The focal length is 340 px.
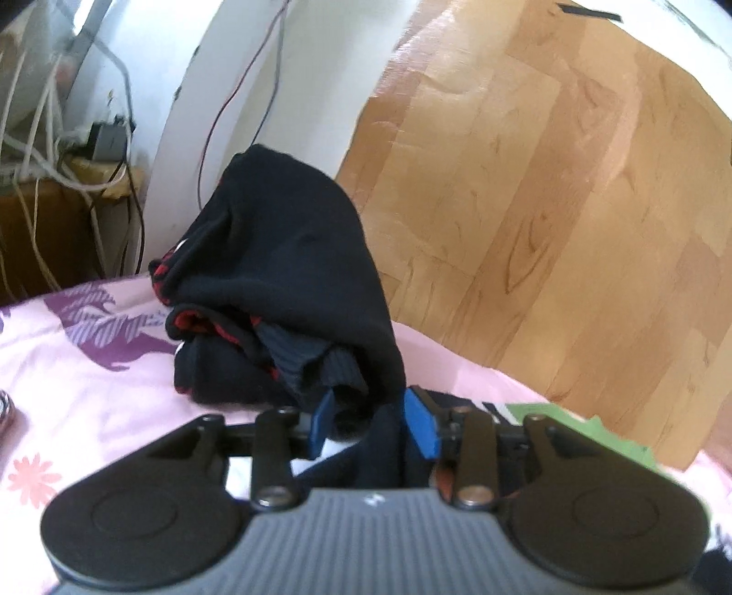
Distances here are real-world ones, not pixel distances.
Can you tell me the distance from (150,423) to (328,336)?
0.12m

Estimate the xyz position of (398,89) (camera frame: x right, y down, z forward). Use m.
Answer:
(0.035, -0.321, 0.399)

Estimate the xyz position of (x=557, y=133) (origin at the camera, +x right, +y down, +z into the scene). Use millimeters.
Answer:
(243, -243, 353)

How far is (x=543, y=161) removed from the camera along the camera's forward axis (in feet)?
1.22

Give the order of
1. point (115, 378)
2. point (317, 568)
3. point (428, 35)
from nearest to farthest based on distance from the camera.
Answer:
point (317, 568) → point (115, 378) → point (428, 35)

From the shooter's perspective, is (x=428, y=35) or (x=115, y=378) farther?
(x=428, y=35)

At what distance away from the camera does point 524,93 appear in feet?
1.14

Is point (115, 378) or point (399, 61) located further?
point (399, 61)

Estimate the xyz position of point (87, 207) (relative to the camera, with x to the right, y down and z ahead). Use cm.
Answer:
(-36.7, -14.4, 30.8)

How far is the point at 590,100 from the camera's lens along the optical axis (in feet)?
1.05

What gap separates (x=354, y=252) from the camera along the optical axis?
247mm

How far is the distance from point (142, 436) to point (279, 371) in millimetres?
93

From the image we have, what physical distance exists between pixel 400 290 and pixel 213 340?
0.32m

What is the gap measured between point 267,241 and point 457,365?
0.957 ft

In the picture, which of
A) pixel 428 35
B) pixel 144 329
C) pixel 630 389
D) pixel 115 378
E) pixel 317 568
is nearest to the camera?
pixel 317 568

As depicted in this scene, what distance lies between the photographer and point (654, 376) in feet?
1.29

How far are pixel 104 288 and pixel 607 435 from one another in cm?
62.3

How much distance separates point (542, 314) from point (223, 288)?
40.5 cm

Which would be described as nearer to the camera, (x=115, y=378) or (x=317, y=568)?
(x=317, y=568)

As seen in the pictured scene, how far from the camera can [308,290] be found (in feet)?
0.68

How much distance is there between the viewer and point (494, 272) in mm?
439

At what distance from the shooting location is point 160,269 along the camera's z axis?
19.3cm

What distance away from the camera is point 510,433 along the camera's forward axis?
88 millimetres
